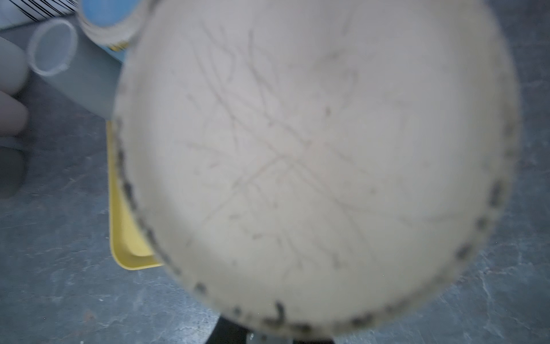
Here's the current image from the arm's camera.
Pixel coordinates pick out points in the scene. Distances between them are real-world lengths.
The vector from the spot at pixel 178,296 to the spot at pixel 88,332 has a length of 13.4 cm.
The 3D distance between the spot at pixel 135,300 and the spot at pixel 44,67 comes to 24.9 cm.
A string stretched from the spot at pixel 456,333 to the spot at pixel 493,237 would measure 8.9 cm.
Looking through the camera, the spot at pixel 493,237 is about 17.8 cm away.
